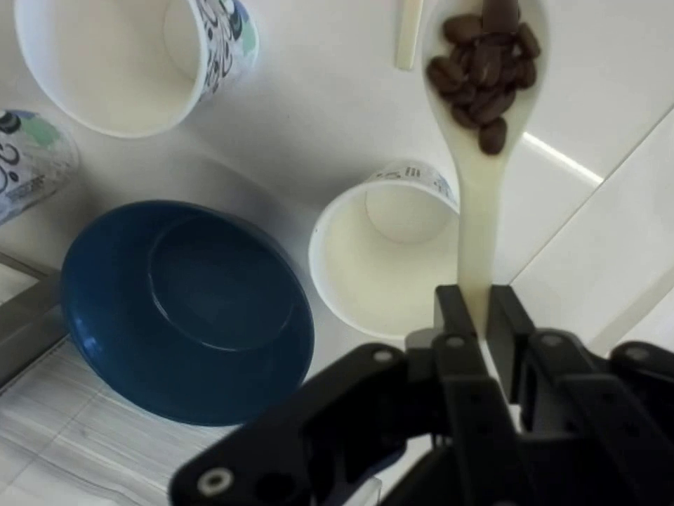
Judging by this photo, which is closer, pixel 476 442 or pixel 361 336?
pixel 476 442

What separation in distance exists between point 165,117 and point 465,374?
211 mm

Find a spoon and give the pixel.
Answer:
[477,176]

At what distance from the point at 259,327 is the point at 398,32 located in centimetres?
24.1

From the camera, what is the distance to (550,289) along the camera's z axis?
0.37 m

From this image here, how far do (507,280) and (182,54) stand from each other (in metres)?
0.27

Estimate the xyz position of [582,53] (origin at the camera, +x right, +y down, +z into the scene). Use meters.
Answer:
(0.149, -0.122, 0.302)

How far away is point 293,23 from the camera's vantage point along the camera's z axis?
33.0 cm

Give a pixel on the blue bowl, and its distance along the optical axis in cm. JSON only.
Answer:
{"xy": [188, 313], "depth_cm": 42.6}

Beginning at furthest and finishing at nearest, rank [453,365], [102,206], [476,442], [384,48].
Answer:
[102,206] → [384,48] → [453,365] → [476,442]

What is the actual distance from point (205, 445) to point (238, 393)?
6.1 cm

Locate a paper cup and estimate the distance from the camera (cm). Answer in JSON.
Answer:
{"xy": [388, 260], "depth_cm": 33.6}

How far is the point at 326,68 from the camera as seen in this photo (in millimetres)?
337

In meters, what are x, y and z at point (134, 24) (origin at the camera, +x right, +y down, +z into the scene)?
(-0.114, -0.130, 0.306)

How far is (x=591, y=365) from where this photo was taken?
11.3 centimetres

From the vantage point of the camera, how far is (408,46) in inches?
12.59

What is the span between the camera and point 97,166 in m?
0.40

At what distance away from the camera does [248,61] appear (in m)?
0.32

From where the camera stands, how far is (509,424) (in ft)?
0.29

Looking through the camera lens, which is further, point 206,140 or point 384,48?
point 206,140
